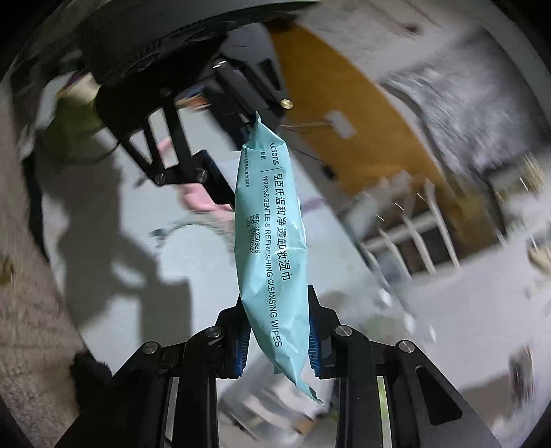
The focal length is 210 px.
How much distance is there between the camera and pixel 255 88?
119 mm

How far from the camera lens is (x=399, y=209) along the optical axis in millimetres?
645

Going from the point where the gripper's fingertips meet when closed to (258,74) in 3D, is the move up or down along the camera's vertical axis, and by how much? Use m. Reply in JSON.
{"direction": "up", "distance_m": 0.145}

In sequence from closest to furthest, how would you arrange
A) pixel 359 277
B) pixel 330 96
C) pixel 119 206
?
pixel 119 206 < pixel 359 277 < pixel 330 96

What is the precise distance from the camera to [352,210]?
75.5 cm

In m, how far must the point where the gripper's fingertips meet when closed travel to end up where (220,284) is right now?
0.26

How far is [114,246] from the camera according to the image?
0.905 feet

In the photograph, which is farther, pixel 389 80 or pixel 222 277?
pixel 389 80

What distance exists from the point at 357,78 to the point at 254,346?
1.22 metres

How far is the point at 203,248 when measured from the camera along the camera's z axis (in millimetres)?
373

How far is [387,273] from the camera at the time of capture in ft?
2.15

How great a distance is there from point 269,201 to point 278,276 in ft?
0.11

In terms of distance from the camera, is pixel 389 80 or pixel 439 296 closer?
pixel 439 296

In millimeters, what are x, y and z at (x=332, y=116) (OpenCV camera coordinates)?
(302, -659, 1005)

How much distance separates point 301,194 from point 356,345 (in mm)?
544

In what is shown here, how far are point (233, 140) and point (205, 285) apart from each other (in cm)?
38.4

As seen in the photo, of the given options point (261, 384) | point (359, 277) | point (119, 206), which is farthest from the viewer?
point (359, 277)

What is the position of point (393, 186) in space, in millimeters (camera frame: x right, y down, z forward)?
(510, -218, 819)

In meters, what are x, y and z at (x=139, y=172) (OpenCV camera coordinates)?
(-0.277, -0.128, 0.347)

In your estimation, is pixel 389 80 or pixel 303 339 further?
pixel 389 80

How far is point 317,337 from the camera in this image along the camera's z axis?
0.08m

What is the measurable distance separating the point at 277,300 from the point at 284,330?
1.3 centimetres

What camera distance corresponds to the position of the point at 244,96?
113mm

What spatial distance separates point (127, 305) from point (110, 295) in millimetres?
34

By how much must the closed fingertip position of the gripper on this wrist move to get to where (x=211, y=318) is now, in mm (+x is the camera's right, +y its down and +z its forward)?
(-114, 103, 200)

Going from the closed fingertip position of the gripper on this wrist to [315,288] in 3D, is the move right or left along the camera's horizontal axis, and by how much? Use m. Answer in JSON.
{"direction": "right", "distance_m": 0.089}

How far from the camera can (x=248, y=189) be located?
3.71 inches
